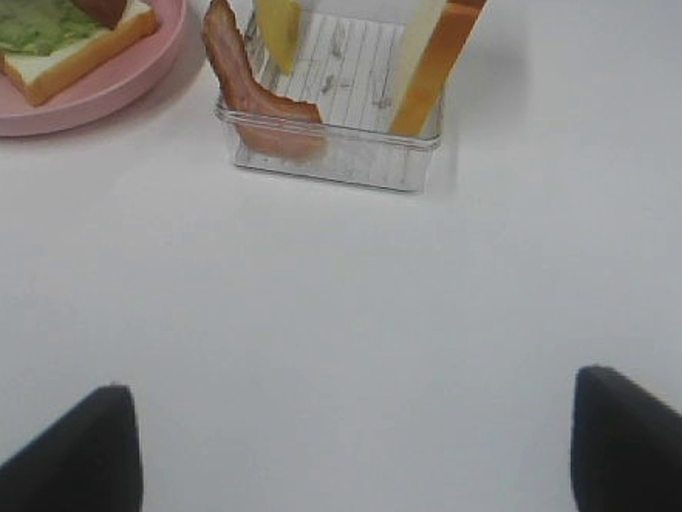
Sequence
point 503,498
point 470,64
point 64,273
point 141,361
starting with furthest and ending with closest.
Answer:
point 470,64 > point 64,273 > point 141,361 > point 503,498

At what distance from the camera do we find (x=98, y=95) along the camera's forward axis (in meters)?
0.47

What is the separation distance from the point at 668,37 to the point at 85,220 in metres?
0.45

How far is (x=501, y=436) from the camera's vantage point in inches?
14.83

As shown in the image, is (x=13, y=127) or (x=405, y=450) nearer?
(x=405, y=450)

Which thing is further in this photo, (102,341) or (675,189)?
(675,189)

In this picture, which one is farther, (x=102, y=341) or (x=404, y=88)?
(x=404, y=88)

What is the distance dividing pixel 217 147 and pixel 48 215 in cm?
10.9

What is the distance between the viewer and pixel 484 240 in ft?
1.49

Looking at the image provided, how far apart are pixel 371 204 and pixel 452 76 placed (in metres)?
0.14

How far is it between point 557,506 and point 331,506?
0.337 feet

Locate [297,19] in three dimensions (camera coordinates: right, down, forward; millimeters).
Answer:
(-32, -175, 567)

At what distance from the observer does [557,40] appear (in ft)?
1.89

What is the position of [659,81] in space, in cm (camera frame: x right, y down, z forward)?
(22.8, -12.6, 55.3)

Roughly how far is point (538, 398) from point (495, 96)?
232 millimetres

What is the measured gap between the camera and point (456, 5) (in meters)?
0.42

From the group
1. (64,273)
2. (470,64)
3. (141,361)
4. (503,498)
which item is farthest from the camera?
(470,64)

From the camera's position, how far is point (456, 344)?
408 millimetres

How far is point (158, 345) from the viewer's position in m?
0.40

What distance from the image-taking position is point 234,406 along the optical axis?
0.38 meters

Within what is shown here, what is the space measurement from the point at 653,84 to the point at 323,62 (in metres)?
0.24

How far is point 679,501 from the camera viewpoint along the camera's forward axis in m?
0.09

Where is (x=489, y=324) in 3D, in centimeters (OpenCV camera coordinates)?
(8.0, 3.7, 41.7)
